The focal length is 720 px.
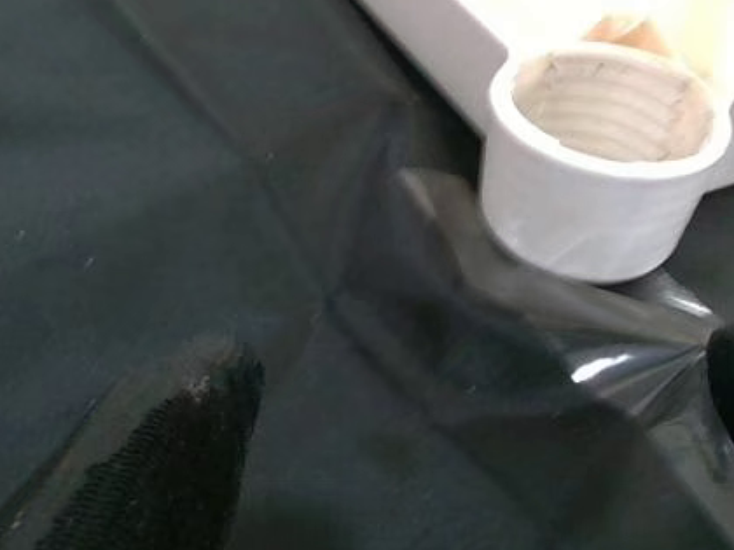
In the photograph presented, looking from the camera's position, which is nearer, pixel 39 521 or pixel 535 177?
pixel 39 521

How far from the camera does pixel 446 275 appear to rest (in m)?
0.166

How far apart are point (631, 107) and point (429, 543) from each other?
0.117 meters

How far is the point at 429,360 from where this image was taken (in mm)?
158

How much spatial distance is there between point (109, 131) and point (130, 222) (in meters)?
0.039

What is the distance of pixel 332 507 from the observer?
0.449ft

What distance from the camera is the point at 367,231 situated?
0.599 ft

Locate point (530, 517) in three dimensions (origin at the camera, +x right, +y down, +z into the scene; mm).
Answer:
(32, 47, 135)

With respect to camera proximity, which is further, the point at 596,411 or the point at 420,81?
the point at 420,81

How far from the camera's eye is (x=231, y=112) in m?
0.215

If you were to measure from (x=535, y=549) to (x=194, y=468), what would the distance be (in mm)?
78

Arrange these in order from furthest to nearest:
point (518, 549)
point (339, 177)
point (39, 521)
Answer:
point (339, 177) → point (518, 549) → point (39, 521)

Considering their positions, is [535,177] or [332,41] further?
[332,41]

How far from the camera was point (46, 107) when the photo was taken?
212 mm

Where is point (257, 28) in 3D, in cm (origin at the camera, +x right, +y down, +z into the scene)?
(-3.6, -8.4, 24.7)

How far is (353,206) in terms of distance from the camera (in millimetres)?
189

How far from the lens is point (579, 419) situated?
0.143m

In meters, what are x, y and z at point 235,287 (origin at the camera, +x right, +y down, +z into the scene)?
(-0.031, 0.003, 0.175)

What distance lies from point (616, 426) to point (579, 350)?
1.8 cm

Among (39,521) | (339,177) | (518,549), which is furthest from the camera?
(339,177)

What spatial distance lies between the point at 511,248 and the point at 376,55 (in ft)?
0.314

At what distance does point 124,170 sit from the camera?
0.196 m
